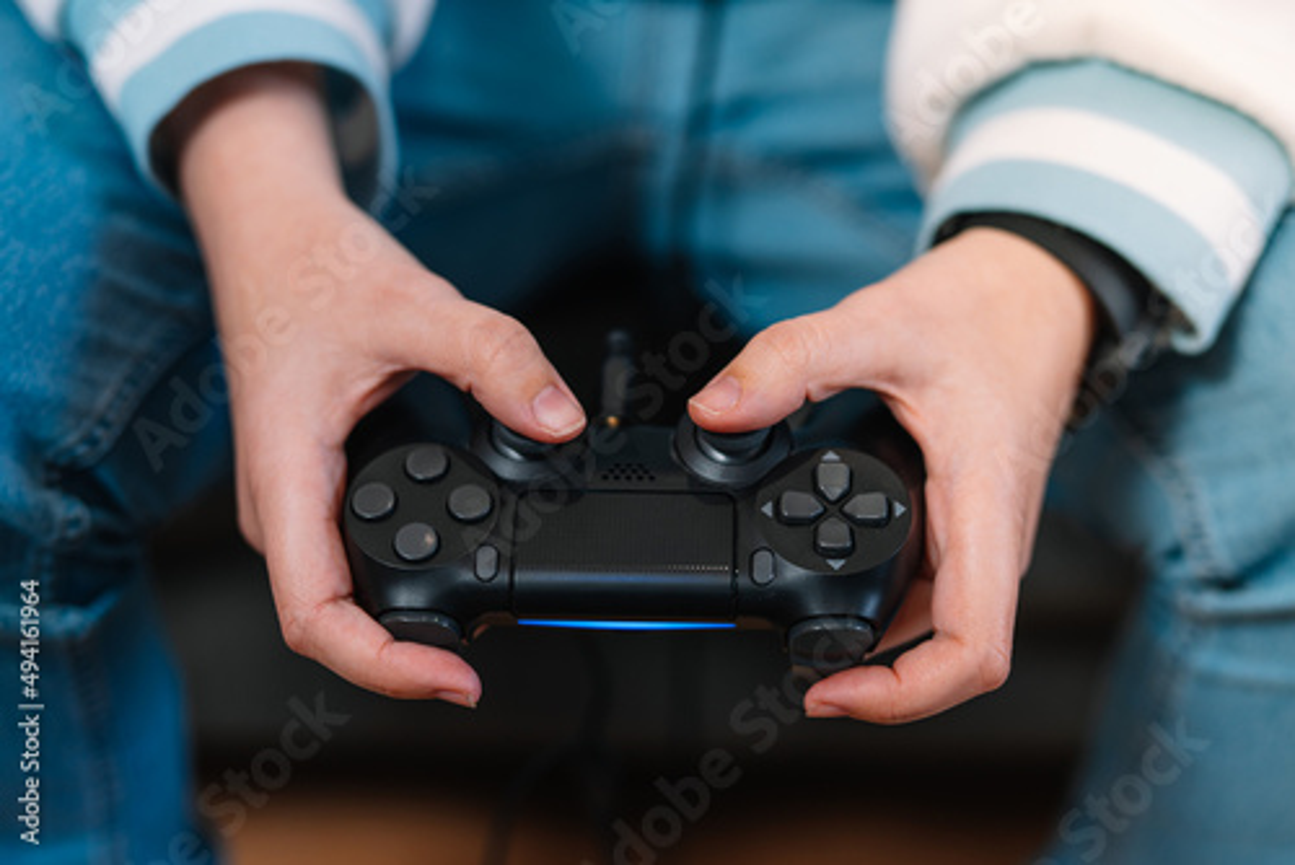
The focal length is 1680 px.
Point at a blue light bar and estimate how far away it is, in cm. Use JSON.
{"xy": [628, 625], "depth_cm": 46.8}
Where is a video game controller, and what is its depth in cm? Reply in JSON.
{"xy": [638, 537], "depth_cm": 45.8}
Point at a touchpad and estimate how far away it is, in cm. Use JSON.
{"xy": [625, 555], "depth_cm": 45.5}
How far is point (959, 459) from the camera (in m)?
0.476
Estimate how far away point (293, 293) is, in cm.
49.6
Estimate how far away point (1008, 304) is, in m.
0.495
